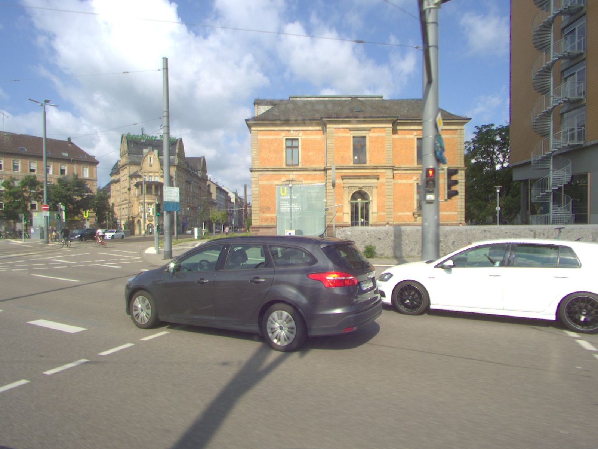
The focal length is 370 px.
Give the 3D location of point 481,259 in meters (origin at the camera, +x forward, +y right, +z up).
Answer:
(6.85, 3.38, -0.63)

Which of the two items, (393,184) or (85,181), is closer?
(393,184)

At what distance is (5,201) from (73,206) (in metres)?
11.6

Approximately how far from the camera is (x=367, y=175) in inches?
1338

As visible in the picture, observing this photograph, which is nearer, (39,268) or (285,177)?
(39,268)

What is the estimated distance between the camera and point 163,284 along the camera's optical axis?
18.7ft

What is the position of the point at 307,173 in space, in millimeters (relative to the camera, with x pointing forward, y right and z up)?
(34550, 824, 4597)

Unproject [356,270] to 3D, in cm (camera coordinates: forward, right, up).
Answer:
(514, 81, -62)

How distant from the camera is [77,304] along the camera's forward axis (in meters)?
7.98

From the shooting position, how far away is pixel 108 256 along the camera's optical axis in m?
22.3

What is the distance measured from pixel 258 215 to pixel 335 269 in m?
30.0

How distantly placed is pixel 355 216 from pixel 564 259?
28249mm

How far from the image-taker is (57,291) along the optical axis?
32.3ft

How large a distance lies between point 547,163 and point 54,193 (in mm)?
75580

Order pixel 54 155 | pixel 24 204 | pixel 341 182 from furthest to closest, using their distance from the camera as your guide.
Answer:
pixel 54 155 → pixel 24 204 → pixel 341 182

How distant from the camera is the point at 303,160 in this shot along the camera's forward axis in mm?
34619

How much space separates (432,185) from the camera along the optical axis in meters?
9.97

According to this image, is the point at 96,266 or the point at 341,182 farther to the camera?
the point at 341,182

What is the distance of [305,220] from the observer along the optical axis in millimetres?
25455

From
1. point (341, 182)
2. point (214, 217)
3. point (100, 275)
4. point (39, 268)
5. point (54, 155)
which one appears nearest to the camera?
point (100, 275)

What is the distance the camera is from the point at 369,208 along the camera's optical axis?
3386cm

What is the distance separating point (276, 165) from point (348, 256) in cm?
2952

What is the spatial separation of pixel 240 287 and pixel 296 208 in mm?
20558
